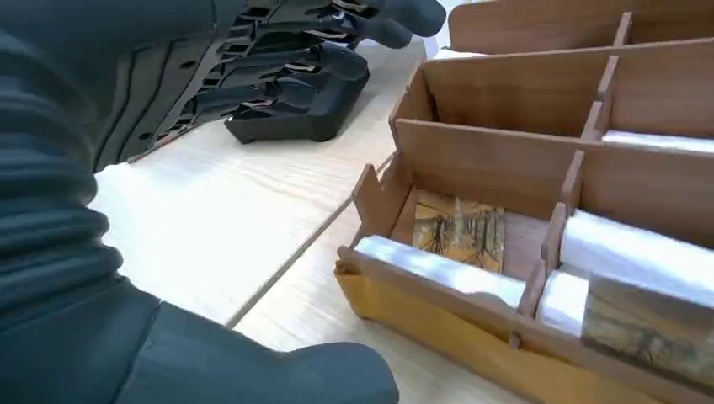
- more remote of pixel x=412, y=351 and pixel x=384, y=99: Pixel x=384, y=99
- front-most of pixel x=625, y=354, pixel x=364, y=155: Pixel x=625, y=354
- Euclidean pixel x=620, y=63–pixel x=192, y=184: 45.1 centimeters
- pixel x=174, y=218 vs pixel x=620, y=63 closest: Pixel x=620, y=63
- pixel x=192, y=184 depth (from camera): 47.1 centimeters
